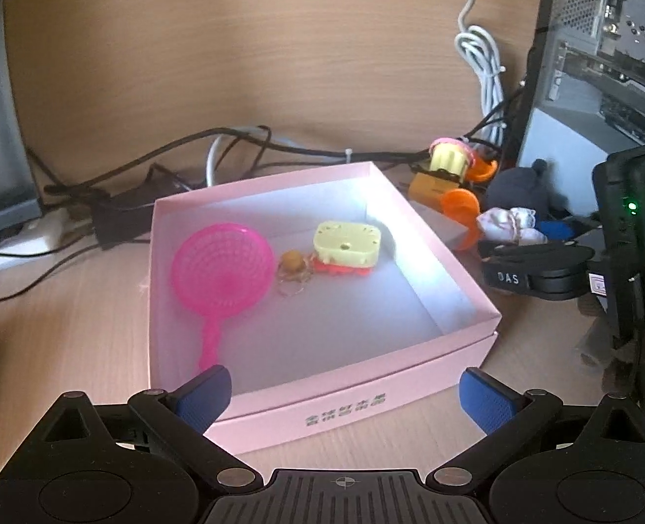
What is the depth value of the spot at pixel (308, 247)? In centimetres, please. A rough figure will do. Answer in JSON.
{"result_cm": 33}
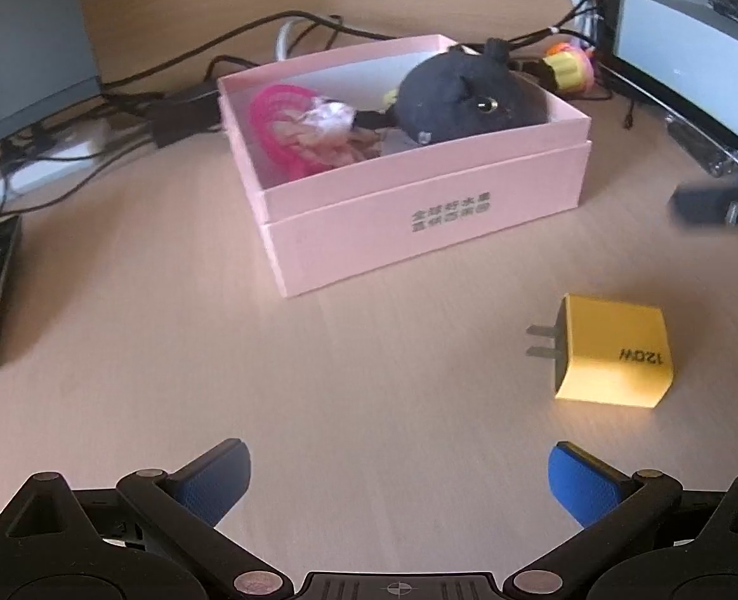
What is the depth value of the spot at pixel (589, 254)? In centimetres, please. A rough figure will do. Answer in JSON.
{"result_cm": 26}
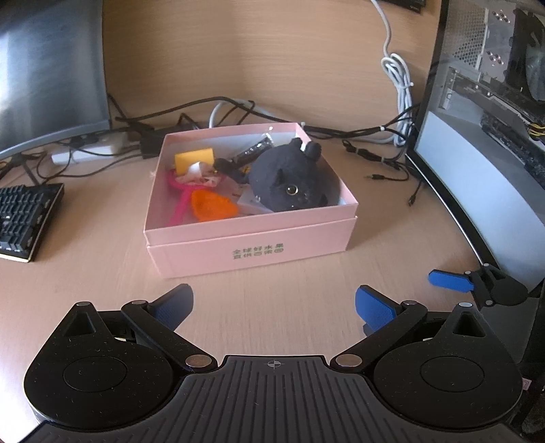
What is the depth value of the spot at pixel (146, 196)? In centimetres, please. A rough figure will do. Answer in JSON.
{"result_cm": 33}
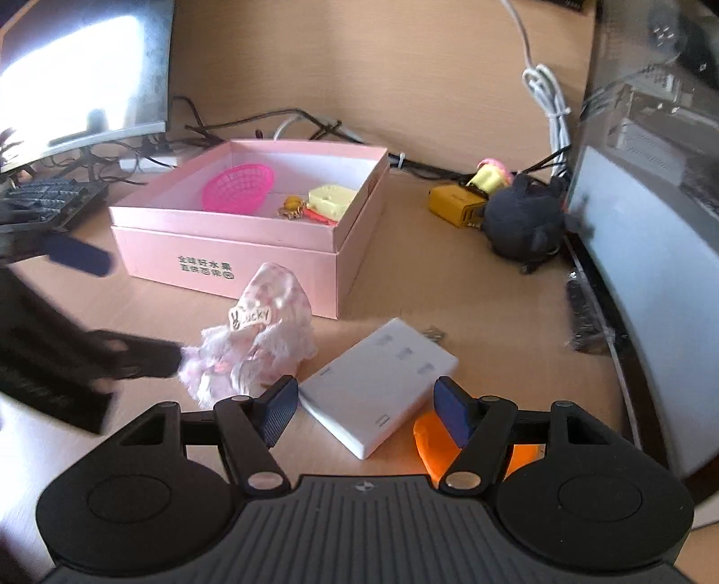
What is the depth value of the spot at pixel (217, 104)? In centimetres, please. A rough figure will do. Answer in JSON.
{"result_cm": 45}
